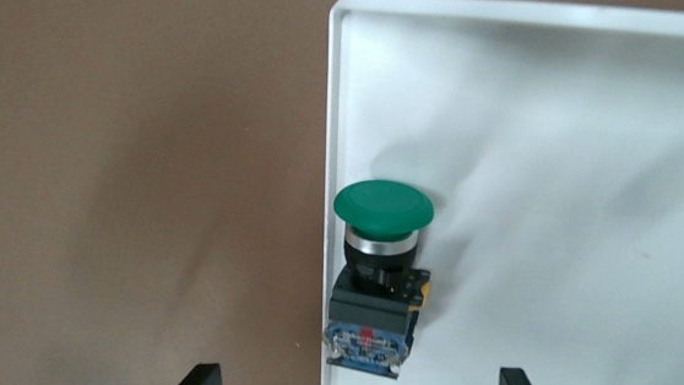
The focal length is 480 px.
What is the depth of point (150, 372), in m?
0.325
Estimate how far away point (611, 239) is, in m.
0.197
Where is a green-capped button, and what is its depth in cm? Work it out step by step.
Pixel: (385, 210)
Opposite edges: (335, 210), (433, 210)
Size in pixels = 433 − 335 = 98 px
Real size ≈ 3.8 cm
Distance = focal length × real size ÷ size in pixels = 480 × 3.8 ÷ 98 = 18.6 cm
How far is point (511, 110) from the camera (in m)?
0.187
